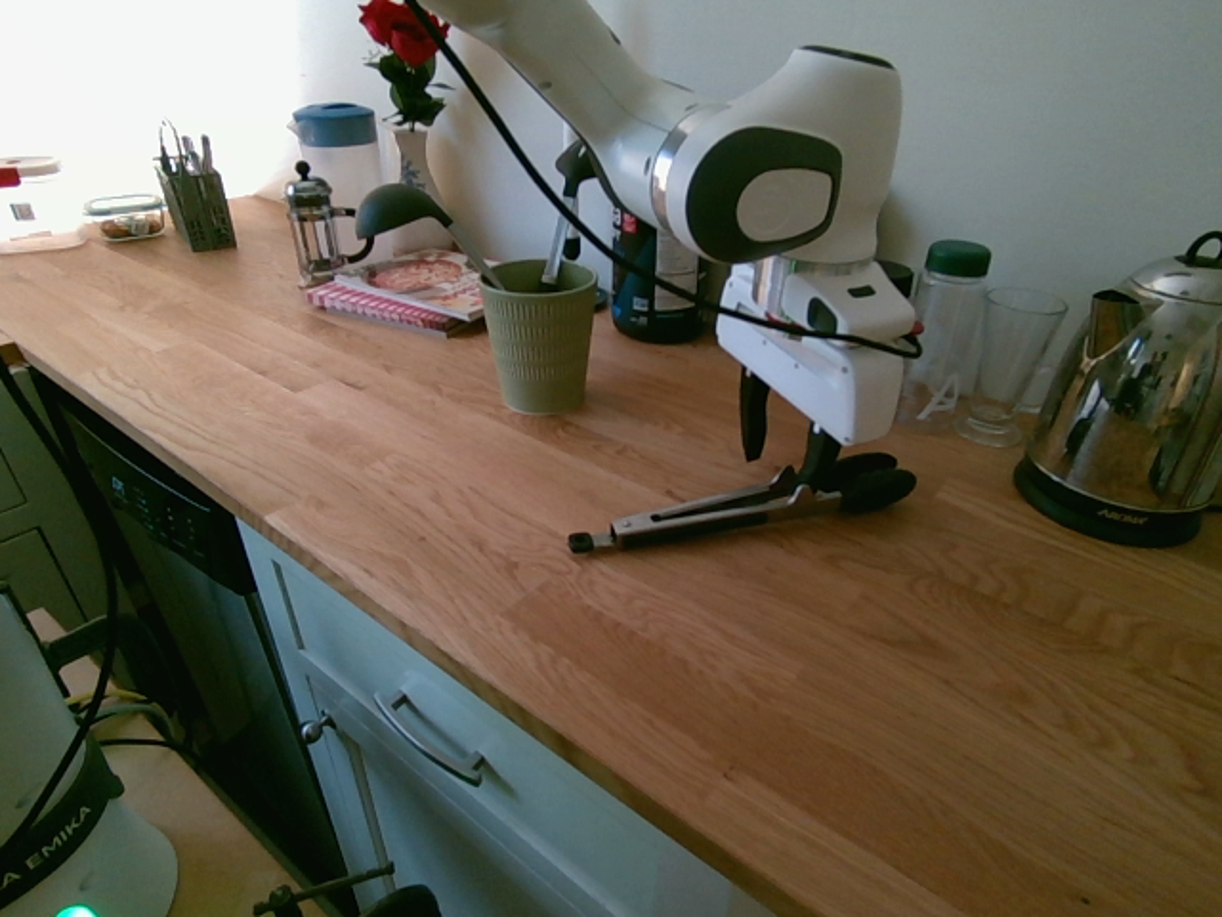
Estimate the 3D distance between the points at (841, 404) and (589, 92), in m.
0.280
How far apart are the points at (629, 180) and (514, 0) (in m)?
0.166
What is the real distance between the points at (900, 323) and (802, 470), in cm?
15.3
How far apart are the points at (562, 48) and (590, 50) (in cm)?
2.2
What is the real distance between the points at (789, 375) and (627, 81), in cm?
24.9
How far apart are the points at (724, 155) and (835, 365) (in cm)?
18.1
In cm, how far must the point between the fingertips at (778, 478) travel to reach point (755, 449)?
4.0
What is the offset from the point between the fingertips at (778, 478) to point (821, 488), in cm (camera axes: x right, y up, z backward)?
2.7, -0.7, 4.7
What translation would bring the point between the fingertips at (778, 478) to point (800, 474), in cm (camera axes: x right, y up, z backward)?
0.7, 0.5, 5.5
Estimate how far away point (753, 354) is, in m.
0.645
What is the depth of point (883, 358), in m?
0.527
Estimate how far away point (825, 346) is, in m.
0.537
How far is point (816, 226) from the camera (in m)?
0.487
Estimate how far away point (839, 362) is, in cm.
52.9
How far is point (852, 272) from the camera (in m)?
0.535
